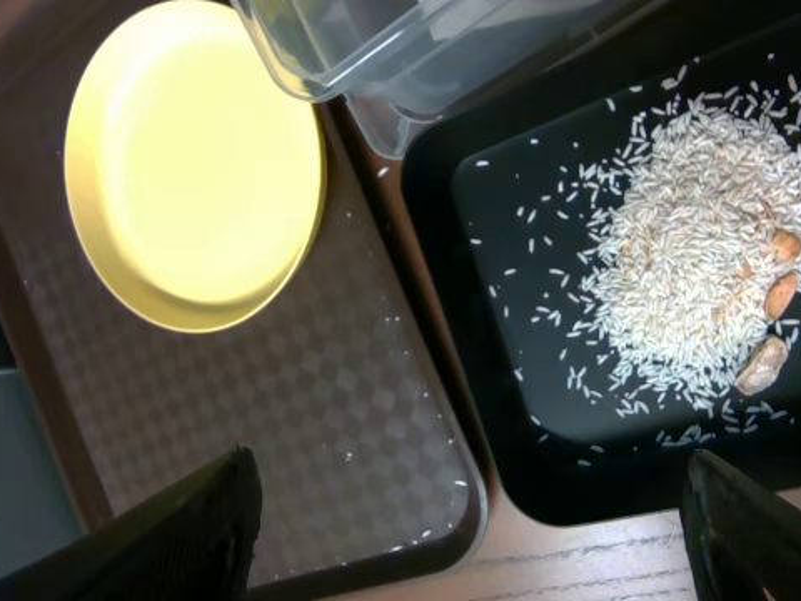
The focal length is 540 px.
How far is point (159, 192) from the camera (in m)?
0.33
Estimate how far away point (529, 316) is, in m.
0.27
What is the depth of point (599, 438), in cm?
26.6
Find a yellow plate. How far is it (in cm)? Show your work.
Pixel: (196, 144)
Edges: (94, 55), (281, 286)
Apparent size = sqrt((281 - 94)^2 + (286 - 55)^2) = 297 px
True size: about 18.0 cm
Distance = focal length * true size / apparent size = 540 * 18.0 / 297 = 32.7 cm
